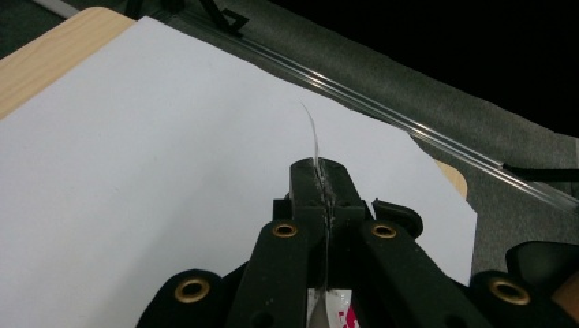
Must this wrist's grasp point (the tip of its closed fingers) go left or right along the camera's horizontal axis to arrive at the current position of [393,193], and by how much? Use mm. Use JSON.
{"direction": "right", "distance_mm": 111}

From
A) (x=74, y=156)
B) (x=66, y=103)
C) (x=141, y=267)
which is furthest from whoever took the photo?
(x=66, y=103)

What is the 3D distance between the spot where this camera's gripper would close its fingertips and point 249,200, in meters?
0.20

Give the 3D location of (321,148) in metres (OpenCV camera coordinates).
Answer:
(0.040, -0.018, 0.357)

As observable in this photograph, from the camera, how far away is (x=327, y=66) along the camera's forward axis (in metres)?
1.50

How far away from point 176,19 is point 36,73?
1.28 metres

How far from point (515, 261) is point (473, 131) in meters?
1.32

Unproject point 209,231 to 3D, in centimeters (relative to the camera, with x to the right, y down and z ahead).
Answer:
(-7.6, 6.6, 28.5)

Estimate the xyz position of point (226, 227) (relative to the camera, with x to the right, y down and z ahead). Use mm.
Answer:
(-61, 63, 290)

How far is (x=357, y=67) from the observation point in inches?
60.21

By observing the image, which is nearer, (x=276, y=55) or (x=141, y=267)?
(x=141, y=267)

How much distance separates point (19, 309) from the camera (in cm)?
23.0

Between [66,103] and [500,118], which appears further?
[500,118]

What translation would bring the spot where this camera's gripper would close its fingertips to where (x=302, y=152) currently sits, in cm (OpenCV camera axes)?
(0.6, -2.0, 23.7)

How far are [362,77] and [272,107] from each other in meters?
1.25

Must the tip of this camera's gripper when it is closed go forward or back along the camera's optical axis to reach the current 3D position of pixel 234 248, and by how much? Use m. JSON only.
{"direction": "forward", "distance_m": 0.169}

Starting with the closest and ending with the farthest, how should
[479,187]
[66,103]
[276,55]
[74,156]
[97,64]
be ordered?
[74,156] < [66,103] < [97,64] < [479,187] < [276,55]

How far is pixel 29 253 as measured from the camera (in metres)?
0.25

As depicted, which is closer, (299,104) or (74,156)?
(74,156)

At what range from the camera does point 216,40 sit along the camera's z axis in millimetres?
1446

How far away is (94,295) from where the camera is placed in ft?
0.80

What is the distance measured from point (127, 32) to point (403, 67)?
1503mm

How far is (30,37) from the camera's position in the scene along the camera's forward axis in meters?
1.26

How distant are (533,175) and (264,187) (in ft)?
4.79

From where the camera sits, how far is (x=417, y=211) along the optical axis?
0.33 m

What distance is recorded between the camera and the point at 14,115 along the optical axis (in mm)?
314

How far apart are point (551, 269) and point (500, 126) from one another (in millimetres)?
1456
